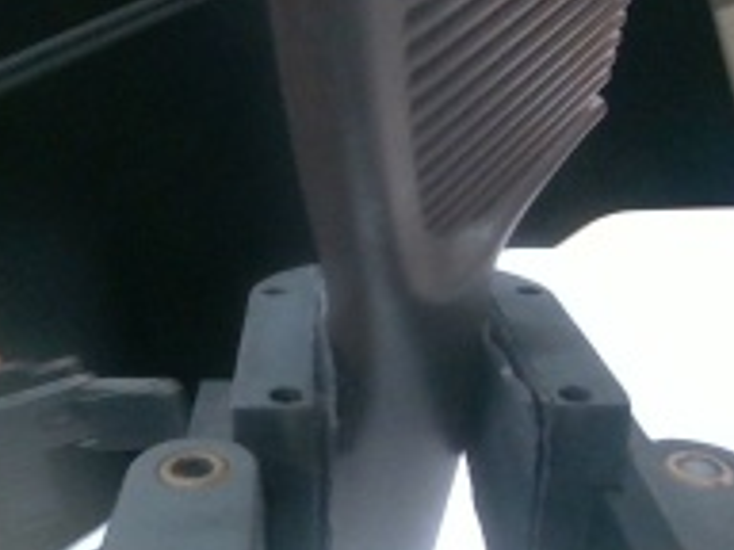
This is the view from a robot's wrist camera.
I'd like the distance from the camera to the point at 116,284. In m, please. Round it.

It's roughly 1.21 m from the lens.

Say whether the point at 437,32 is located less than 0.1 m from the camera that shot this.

Yes.

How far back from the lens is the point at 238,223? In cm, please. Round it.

It's 131 cm away.

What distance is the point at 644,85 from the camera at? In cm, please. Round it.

Maybe 131 cm.

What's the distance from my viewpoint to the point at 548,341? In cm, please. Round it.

Somewhere near 8 cm.

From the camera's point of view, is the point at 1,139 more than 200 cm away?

No.

